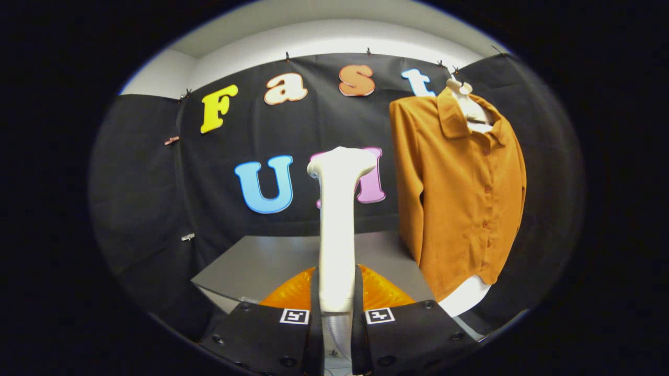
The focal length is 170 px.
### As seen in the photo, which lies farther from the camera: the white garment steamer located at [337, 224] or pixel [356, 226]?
pixel [356, 226]

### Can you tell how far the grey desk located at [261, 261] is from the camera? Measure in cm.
~37.6cm

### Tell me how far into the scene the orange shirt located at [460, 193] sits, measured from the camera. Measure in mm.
~298mm

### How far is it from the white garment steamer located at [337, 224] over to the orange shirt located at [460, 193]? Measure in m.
~0.311m

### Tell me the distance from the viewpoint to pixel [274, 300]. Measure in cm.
~7.9cm

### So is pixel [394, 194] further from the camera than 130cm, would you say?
no

